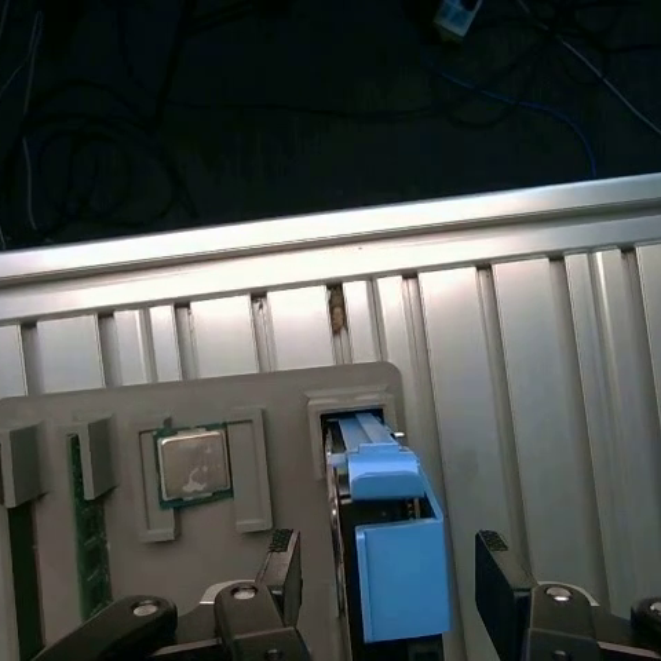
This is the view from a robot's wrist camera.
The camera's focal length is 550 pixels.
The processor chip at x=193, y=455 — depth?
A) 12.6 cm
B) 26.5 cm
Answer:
B
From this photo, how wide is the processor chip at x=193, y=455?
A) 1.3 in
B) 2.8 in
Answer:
A
